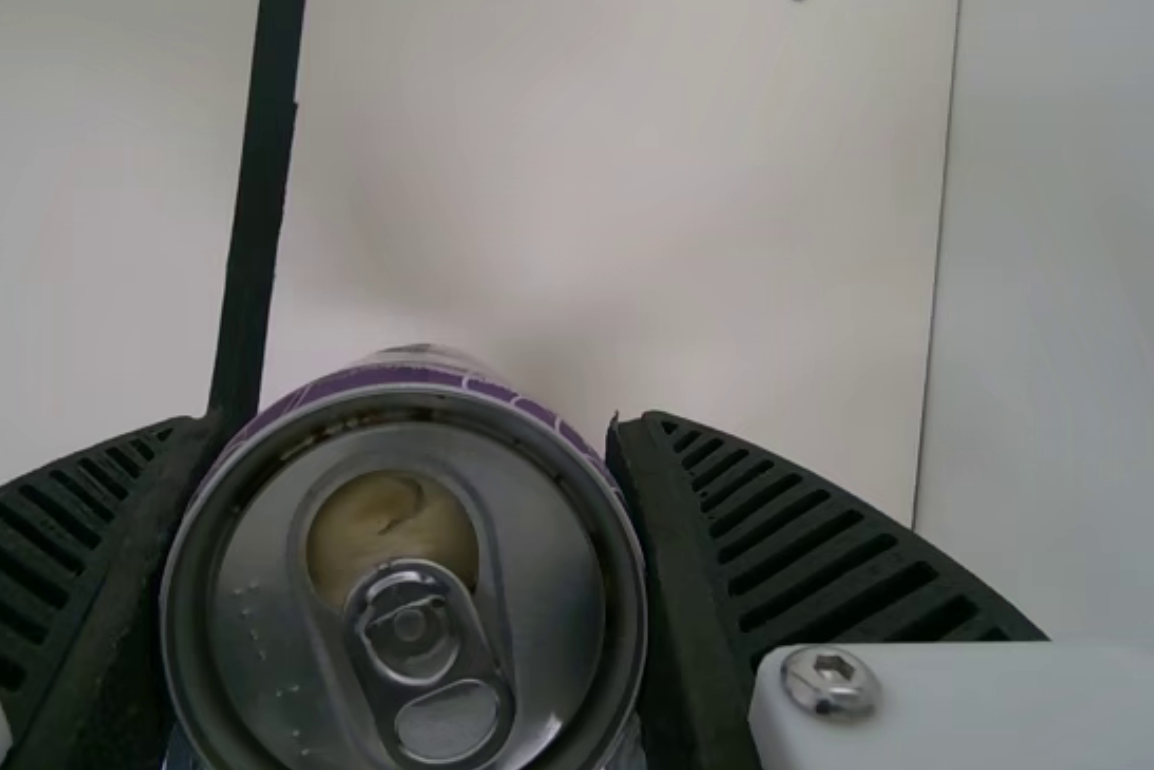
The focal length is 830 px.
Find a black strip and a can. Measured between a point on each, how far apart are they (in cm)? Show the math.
Black strip: at (271, 119), depth ≈ 33.8 cm
Can: at (406, 610), depth ≈ 9.2 cm
Offset across the image ≈ 15.4 cm
Depth offset = 33.8 − 9.2 = 24.6 cm
Distance = √(offset across the image² + depth offset²) = √(15.4² + 24.6²) = 29.0 cm
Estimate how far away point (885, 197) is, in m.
0.384
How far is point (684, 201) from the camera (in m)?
0.367
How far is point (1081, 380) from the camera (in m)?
0.311
